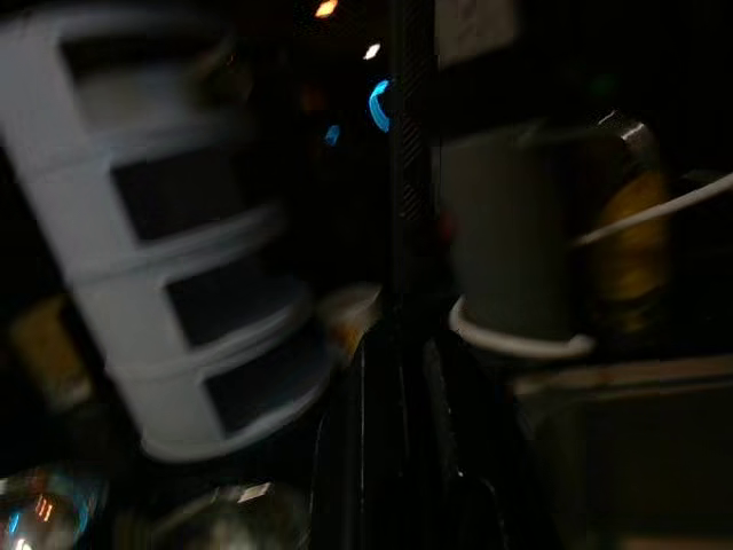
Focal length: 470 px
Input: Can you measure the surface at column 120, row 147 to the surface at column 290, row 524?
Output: 31.7 centimetres
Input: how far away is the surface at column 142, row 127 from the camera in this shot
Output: 39.3 centimetres
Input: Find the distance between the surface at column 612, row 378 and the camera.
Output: 45.1 centimetres
